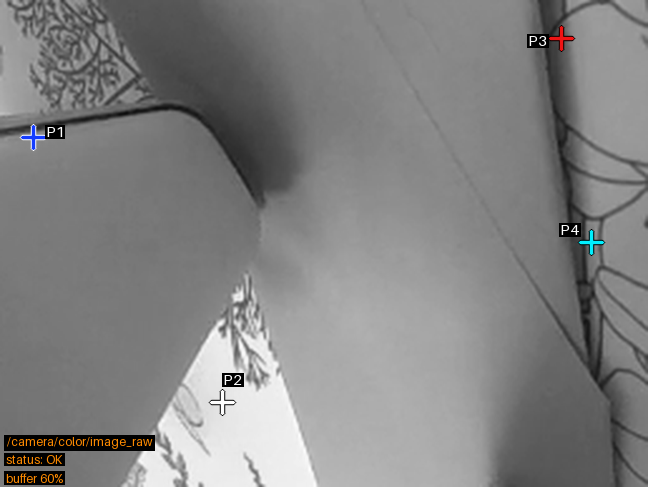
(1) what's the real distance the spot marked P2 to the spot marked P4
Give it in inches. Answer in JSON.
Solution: {"estimate_in": 3.2}
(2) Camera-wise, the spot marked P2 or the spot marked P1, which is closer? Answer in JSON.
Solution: {"estimate": "spot marked P1"}
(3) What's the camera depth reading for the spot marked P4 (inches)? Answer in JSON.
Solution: {"estimate_in": 2.8}
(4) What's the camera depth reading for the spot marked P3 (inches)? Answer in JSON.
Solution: {"estimate_in": 2.6}
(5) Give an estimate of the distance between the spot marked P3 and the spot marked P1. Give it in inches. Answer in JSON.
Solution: {"estimate_in": 1.7}
